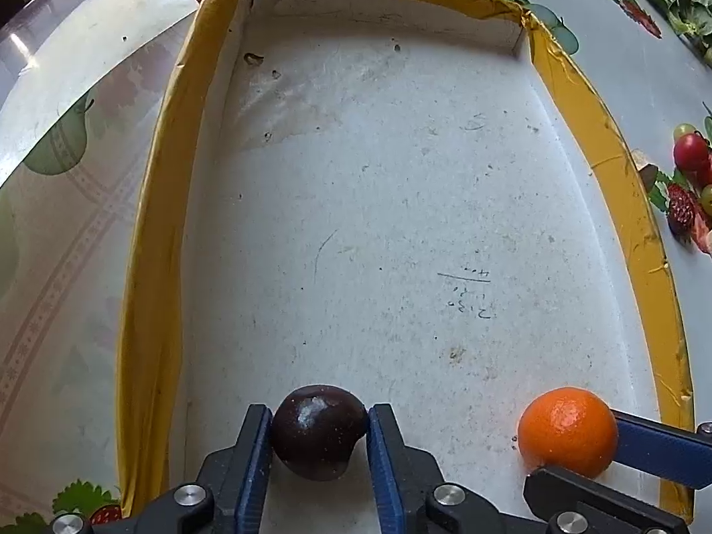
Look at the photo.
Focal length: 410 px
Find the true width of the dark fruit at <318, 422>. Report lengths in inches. 0.9 inches.
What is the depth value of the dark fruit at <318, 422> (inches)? 4.3 inches.
